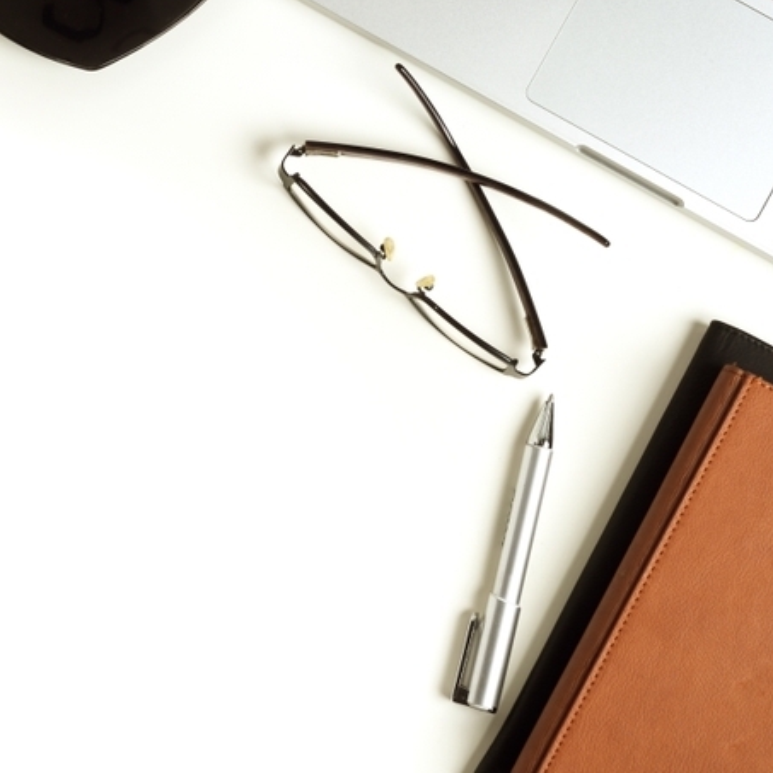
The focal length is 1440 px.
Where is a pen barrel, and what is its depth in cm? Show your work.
Position in the image: (523, 523)
Endpoints: (505, 599), (538, 447)
Apparent size = sqrt((538 - 505)^2 + (599 - 447)^2) = 156 px
Real size ≈ 6.5 cm
Distance = focal length * real size / apparent size = 1440 * 6.5 / 156 = 60.0 cm
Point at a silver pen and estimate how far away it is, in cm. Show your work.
Position in the image: (509, 581)
Endpoints: (475, 707), (550, 396)
Apparent size = sqrt((550 - 475)^2 + (707 - 396)^2) = 320 px
Real size ≈ 13.4 cm
Distance = focal length * real size / apparent size = 1440 * 13.4 / 320 = 60.3 cm
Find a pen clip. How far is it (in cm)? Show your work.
Position in the image: (466, 662)
Endpoints: (458, 703), (476, 613)
Apparent size = sqrt((476 - 458)^2 + (703 - 613)^2) = 92 px
Real size ≈ 3.9 cm
Distance = focal length * real size / apparent size = 1440 * 3.9 / 92 = 61.0 cm
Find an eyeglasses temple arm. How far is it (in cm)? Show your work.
Position in the image: (449, 171)
Endpoints: (306, 140), (610, 243)
Apparent size = sqrt((610 - 306)^2 + (243 - 140)^2) = 321 px
Real size ≈ 13.5 cm
Distance = focal length * real size / apparent size = 1440 * 13.5 / 321 = 60.6 cm
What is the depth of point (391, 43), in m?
0.607
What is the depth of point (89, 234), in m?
0.620
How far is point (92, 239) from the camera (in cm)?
62.0
